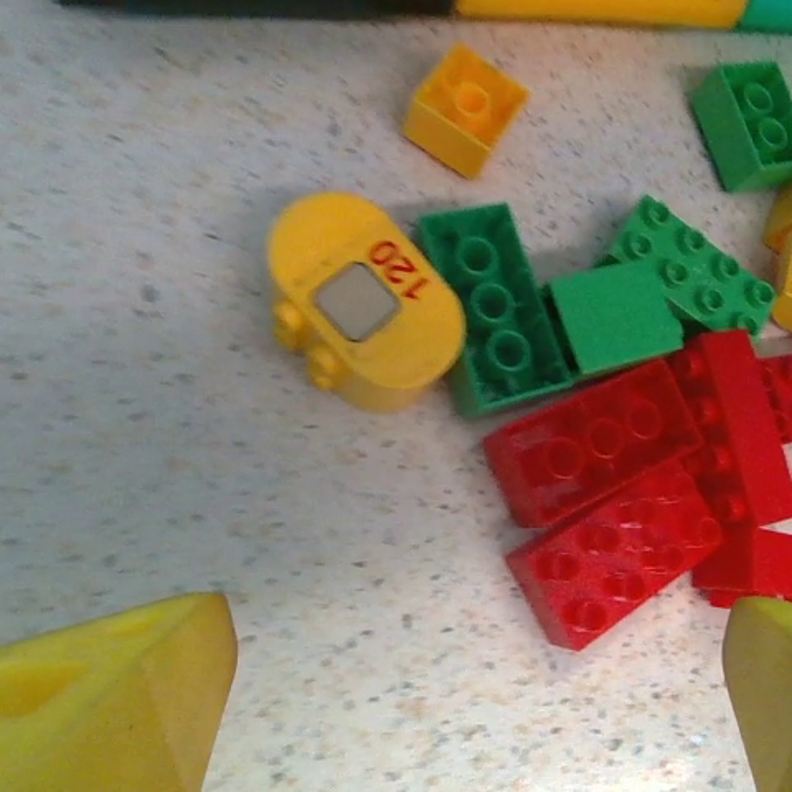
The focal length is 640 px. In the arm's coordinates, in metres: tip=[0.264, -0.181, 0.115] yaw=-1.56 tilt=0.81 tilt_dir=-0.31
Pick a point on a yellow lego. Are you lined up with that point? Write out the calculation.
Yellow lego: pixel (462, 108)
Where the gripper would land if lowered straight down: (365, 605)
Gap right in the image ≈ 0.021 m
Gap up in the image ≈ 0.165 m
Image right, in the arm's axes = (cos(yaw), sin(yaw)) = (cos(-1.56), sin(-1.56)) = (0.011, -1.000)
Image up, in the arm's axes = (-sin(yaw), cos(yaw)) = (1.000, 0.011)
Move = gap right × image right + gap up × image up = 0.021 × (0.011, -1.000) + 0.165 × (1.000, 0.011) = (0.165, -0.019) m
Target = tip + move = (0.264, -0.181) + (0.165, -0.019) = (0.429, -0.200) m
Length of the move = √(0.165² + (-0.019)²) = 0.166 m
Lined up (within 0.02 m)? 0.166 ≥ 0.02, so no
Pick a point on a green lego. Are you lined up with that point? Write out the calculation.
Green lego: pixel (749, 119)
Where the gripper would land if lowered straight down: (365, 605)
Gap right in the image ≈ 0.142 m
Gap up in the image ≈ 0.188 m
Image right, in the arm's axes = (cos(yaw), sin(yaw)) = (cos(-1.56), sin(-1.56)) = (0.011, -1.000)
Image up, in the arm's axes = (-sin(yaw), cos(yaw)) = (1.000, 0.011)
Move = gap right × image right + gap up × image up = 0.142 × (0.011, -1.000) + 0.188 × (1.000, 0.011) = (0.190, -0.140) m
Target = tip + move = (0.264, -0.181) + (0.190, -0.140) = (0.454, -0.321) m
Length of the move = √(0.190² + (-0.140)²) = 0.236 m
Lined up (within 0.02 m)? 0.236 ≥ 0.02, so no
